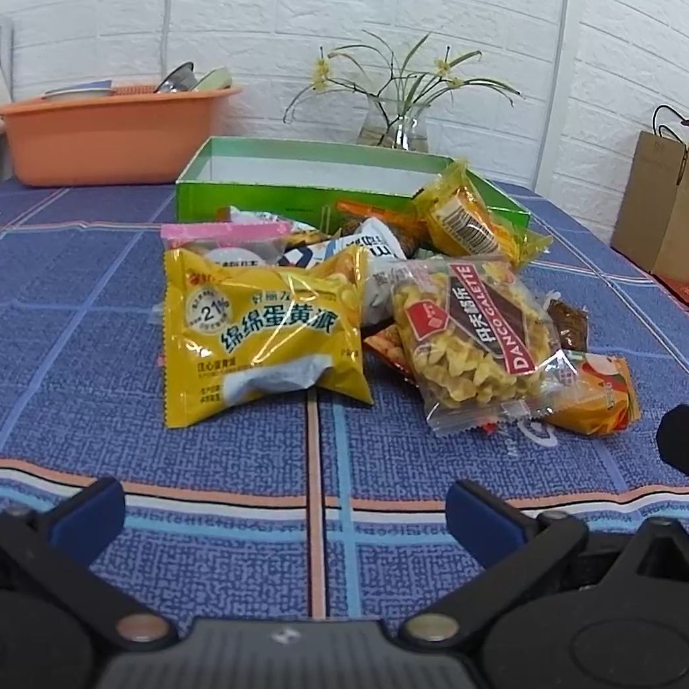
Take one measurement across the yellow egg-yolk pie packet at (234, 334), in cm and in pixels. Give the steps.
True size ≈ 9.9 cm
Opposite edges: (163, 337), (359, 330)
Size in the image = √((359 - 163)² + (337 - 330)²) = 196 px
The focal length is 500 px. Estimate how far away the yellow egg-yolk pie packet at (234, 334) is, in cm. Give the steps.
Distance from the camera = focal length · true size / size in the image = 500 · 9.9 / 196 = 25.3 cm
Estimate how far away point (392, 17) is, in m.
0.639
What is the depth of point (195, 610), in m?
0.158
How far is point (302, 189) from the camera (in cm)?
34.3
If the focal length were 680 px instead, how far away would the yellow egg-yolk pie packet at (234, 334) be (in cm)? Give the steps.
Distance from the camera = focal length · true size / size in the image = 680 · 9.9 / 196 = 34.3 cm
